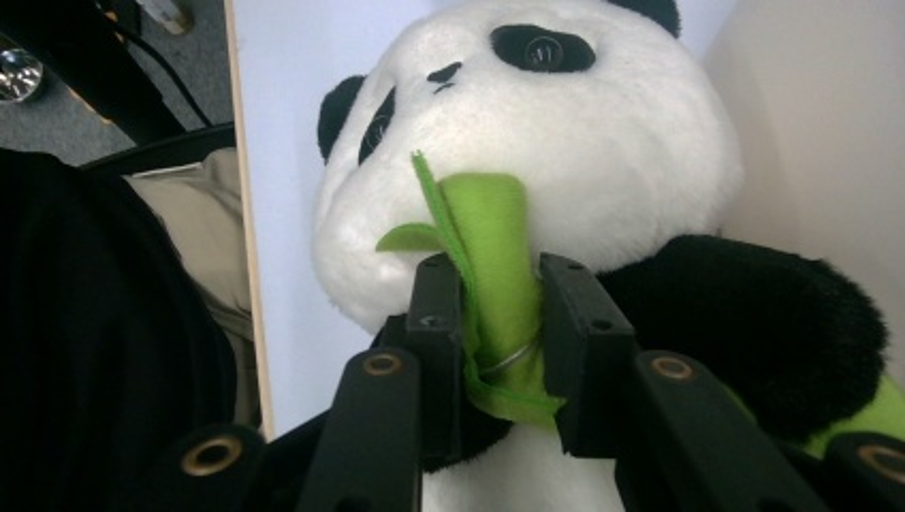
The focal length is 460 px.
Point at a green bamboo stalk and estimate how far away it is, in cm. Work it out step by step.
Pixel: (491, 257)
Edges: (444, 177), (486, 412)
Size in the image = √((486 - 444)² + (412 - 177)²) = 239 px
Physical size ≈ 4.7 cm
Distance from the camera = focal length × physical size / size in the image = 460 × 4.7 / 239 = 9.0 cm
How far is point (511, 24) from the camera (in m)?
0.124
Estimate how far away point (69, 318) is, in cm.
25.8
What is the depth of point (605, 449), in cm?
7.9
